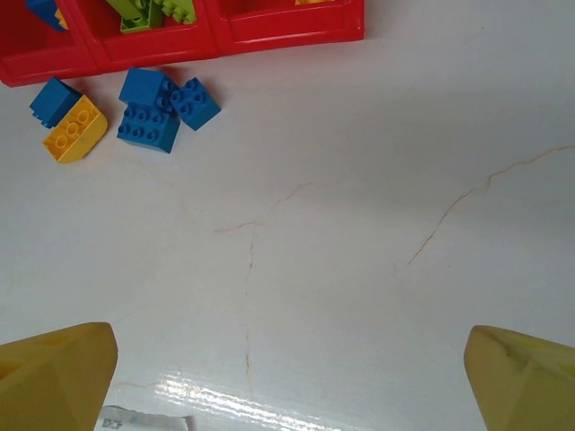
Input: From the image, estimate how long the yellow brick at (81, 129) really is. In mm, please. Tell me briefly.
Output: 63 mm or so.
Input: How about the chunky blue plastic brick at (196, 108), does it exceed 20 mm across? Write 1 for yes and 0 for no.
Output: 1
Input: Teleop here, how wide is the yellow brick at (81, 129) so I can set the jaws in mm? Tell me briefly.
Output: About 37 mm.
